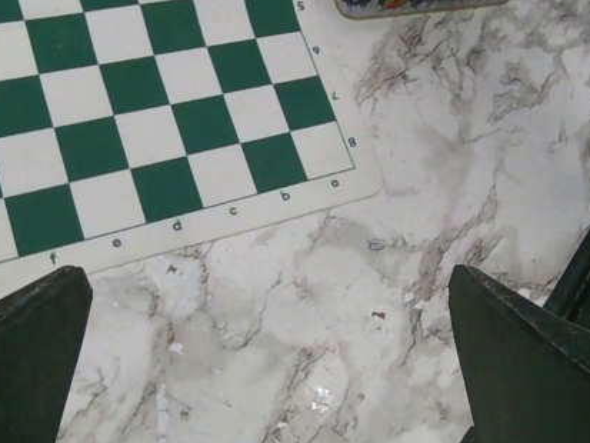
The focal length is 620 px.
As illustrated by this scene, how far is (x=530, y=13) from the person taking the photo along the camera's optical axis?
0.532 metres

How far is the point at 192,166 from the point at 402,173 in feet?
0.495

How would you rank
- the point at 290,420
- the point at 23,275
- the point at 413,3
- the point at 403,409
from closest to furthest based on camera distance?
the point at 23,275, the point at 290,420, the point at 403,409, the point at 413,3

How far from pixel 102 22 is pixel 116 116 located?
2.71 inches

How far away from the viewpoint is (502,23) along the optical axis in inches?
20.34

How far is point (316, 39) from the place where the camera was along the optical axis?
17.85 inches

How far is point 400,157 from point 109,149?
203 millimetres

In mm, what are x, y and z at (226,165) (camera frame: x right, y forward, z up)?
(-45, 405, 37)

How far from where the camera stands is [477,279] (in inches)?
5.13

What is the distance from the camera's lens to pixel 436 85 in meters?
0.477

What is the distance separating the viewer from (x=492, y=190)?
0.465 metres

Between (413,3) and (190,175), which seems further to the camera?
(413,3)

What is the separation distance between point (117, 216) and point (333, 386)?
0.168 m

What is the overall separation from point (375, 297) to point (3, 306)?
0.318 meters

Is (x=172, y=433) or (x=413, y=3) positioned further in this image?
(x=413, y=3)

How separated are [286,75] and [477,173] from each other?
0.530ft

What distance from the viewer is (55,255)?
357 mm

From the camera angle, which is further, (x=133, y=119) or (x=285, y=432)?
(x=133, y=119)

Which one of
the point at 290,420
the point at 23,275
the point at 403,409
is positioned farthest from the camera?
the point at 403,409

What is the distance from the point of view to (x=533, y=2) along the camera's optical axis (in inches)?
21.12

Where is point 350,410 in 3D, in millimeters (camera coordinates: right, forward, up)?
(34, 386, -117)

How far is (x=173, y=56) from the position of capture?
1.361 ft

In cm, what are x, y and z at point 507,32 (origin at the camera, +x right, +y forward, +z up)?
(18.0, 51.6, 16.0)
